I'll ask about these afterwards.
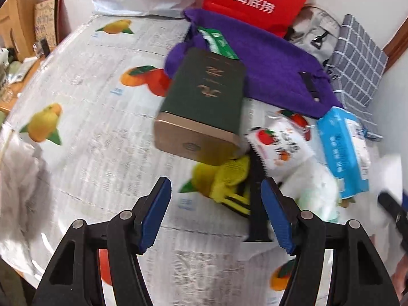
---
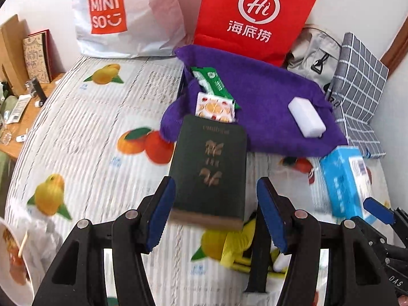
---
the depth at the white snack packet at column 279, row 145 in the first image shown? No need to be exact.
Approximately 185 millimetres.
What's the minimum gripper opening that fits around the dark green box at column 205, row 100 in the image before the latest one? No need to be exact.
Approximately 74 millimetres.
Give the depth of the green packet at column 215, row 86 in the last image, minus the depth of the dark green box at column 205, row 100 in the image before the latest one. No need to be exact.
151 millimetres.
